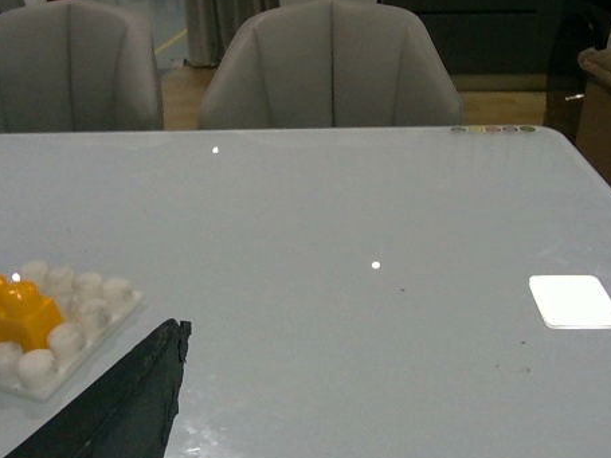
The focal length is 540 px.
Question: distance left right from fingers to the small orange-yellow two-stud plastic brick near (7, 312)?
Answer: left 27 cm

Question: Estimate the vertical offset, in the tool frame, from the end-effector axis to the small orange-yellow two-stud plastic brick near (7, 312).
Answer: down 21 cm

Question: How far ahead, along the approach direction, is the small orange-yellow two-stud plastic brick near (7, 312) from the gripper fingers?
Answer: 24 cm

